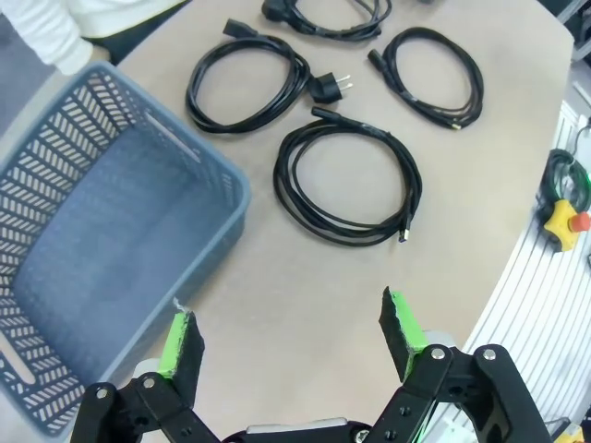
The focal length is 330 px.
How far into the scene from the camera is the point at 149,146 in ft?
1.219

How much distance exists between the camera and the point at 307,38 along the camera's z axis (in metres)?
0.422

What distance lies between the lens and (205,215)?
364mm

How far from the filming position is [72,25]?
359 mm

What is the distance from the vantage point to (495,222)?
399 mm

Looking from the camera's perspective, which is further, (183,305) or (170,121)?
(183,305)

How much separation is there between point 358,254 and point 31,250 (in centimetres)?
41.5

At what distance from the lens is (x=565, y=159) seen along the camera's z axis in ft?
1.860

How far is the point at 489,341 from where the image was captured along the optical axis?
0.512 m

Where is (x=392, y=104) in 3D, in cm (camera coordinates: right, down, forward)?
(12.7, -16.2, 41.4)

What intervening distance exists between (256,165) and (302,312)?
0.573ft

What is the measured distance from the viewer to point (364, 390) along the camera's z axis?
0.348m

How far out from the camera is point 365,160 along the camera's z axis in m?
0.395

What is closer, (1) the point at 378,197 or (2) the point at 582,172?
(1) the point at 378,197

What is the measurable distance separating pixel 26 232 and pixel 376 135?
1.470ft

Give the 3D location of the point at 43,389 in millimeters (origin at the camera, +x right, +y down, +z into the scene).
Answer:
(-263, 169, 245)

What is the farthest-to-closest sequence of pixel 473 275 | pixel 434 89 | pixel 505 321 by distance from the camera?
pixel 505 321, pixel 434 89, pixel 473 275

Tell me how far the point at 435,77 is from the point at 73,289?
1.852 feet

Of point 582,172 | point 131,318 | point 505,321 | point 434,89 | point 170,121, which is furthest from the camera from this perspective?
point 582,172

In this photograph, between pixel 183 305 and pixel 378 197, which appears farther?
pixel 378 197

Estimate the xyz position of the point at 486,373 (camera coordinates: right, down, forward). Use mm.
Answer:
(55, 43, 81)

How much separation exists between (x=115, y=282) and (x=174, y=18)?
15.17 inches

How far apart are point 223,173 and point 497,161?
38.0cm
